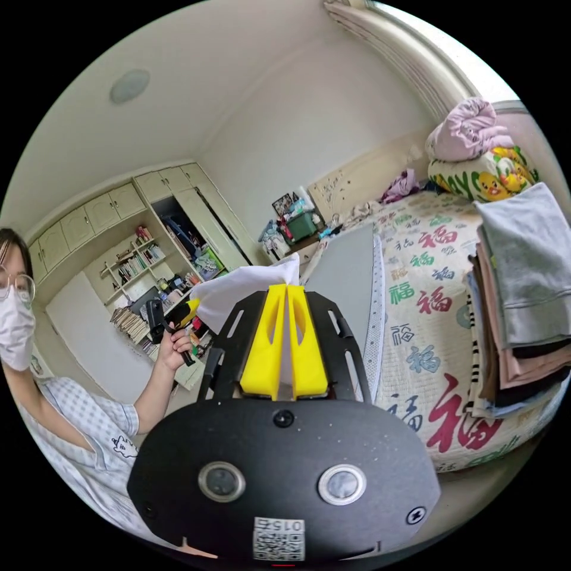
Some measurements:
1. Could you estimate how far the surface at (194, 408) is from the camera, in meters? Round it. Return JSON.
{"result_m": 0.05}
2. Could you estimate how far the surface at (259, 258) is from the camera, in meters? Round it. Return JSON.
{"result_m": 3.28}
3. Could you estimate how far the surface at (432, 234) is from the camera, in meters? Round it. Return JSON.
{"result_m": 0.72}
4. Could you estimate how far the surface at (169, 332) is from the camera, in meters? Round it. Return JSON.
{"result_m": 0.37}
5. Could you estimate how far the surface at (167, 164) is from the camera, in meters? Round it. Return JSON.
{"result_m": 2.06}
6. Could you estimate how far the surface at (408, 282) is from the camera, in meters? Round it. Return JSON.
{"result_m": 0.60}
